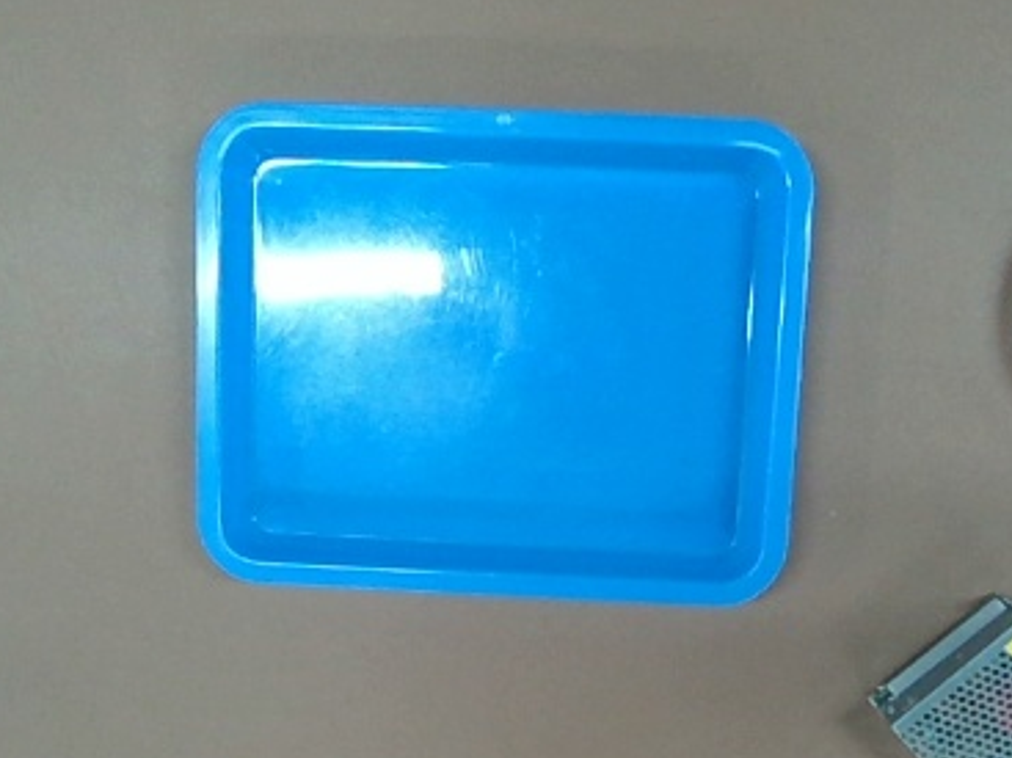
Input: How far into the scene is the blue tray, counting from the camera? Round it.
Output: 61 centimetres
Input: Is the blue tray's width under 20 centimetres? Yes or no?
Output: no
